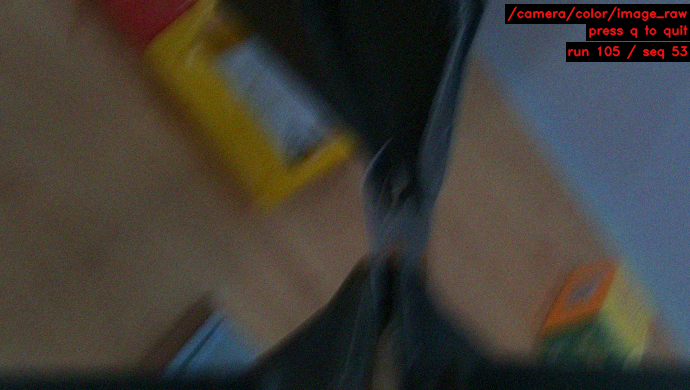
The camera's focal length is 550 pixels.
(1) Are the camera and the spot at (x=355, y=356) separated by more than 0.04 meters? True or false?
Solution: true
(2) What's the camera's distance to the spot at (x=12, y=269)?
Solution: 0.268 meters
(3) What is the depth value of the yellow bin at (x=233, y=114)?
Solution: 0.337 meters
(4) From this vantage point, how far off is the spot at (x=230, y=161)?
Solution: 0.342 meters
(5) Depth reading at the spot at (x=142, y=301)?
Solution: 0.299 meters
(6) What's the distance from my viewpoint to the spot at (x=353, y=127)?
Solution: 0.127 meters
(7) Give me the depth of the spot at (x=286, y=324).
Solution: 0.350 meters
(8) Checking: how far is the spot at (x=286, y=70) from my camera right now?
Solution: 0.120 meters
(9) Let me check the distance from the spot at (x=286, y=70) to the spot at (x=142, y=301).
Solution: 0.220 meters
